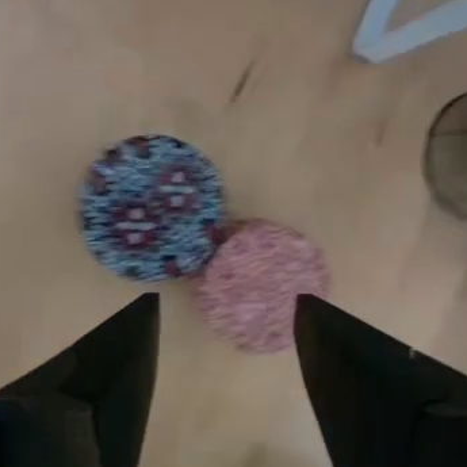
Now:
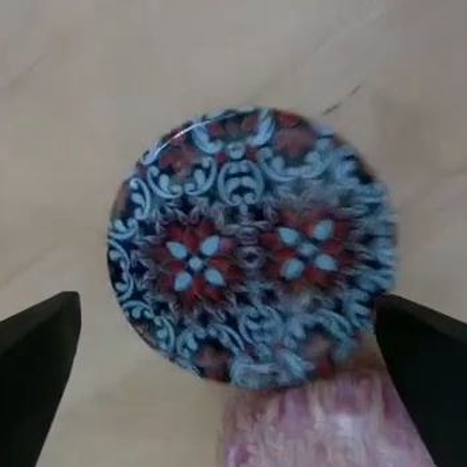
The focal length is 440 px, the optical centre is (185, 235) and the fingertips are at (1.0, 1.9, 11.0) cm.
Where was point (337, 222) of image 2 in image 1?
[183, 171]
